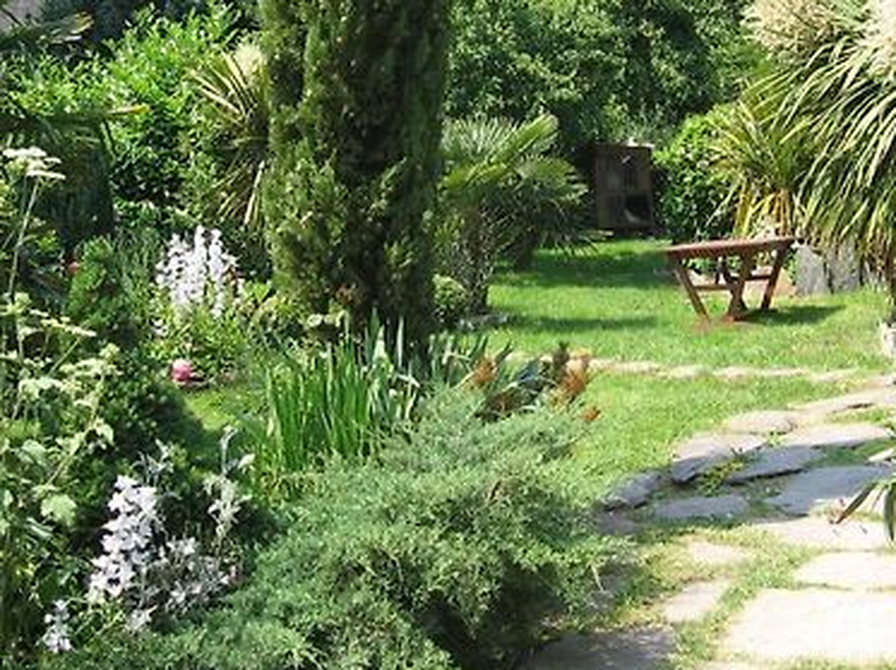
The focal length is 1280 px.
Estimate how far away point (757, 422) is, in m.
6.732
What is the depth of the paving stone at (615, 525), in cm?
497.3
